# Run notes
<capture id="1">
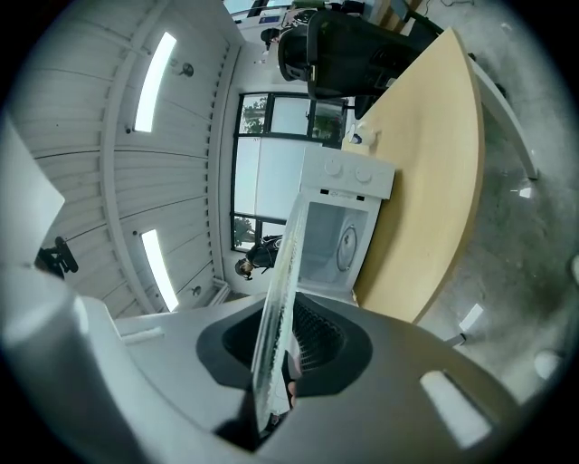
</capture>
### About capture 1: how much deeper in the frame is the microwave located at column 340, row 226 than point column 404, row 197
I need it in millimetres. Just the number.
351

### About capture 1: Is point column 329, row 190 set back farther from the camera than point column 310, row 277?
no

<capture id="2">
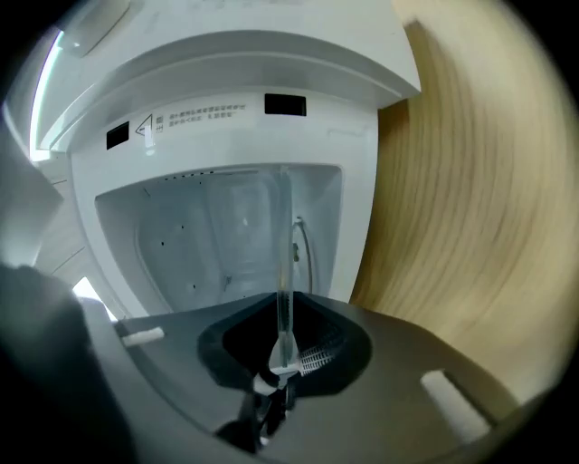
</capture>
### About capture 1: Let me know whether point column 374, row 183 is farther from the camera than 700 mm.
no

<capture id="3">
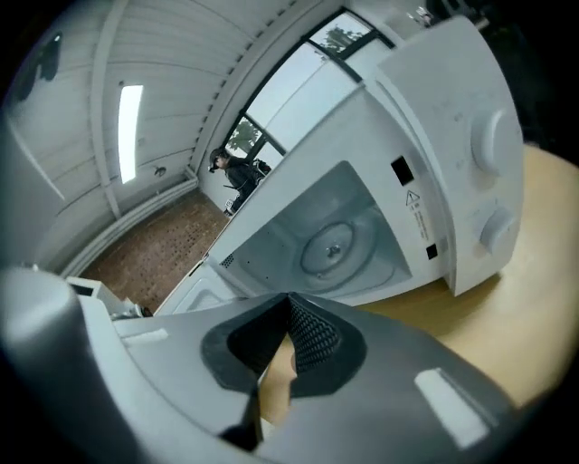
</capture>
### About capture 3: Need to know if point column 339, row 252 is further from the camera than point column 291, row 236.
no

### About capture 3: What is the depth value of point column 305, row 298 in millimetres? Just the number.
93

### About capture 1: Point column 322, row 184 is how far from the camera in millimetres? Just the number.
311

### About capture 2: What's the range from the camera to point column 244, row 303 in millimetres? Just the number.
79

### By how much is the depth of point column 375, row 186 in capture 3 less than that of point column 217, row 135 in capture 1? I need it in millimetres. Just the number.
2041

